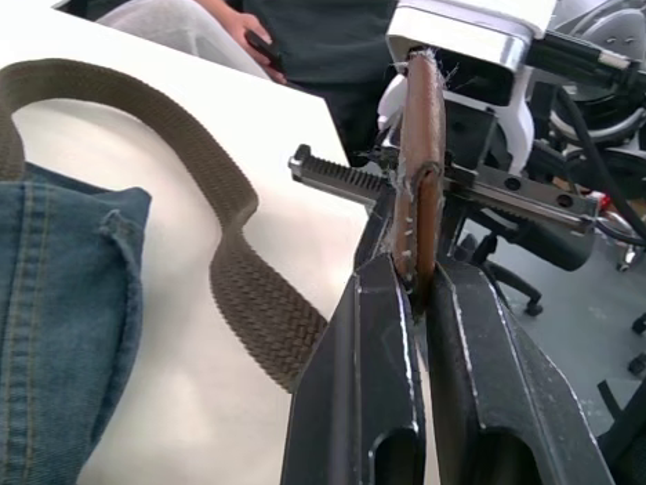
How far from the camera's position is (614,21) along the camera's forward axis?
0.248 m

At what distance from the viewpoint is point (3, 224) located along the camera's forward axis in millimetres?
257

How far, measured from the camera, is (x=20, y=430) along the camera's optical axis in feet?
0.631

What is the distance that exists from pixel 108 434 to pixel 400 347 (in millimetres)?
186

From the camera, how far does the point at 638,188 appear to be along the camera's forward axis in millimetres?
290

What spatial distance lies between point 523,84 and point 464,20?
35mm

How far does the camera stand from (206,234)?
338 mm

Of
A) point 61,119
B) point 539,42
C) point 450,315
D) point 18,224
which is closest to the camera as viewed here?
point 450,315

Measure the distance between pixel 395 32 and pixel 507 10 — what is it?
3.2cm

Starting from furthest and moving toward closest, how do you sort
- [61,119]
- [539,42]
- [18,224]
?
1. [61,119]
2. [18,224]
3. [539,42]

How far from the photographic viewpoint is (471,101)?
184 millimetres

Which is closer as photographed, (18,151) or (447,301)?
(447,301)

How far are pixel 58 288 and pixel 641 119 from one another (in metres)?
0.293

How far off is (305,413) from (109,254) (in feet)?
0.769

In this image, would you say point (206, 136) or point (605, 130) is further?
point (206, 136)

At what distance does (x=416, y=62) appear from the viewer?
99mm

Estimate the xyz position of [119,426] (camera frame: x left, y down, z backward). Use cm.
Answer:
(8.0, 7.2, -22.0)

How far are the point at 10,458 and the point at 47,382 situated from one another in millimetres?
33

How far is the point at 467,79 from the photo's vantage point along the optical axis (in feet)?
0.553

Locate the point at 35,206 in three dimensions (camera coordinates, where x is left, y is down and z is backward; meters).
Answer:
(0.134, -0.017, -0.263)

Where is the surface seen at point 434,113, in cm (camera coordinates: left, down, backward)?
(-1.8, -2.1, -8.6)

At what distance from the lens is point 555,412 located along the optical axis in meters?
0.060

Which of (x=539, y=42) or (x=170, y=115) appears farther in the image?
(x=170, y=115)
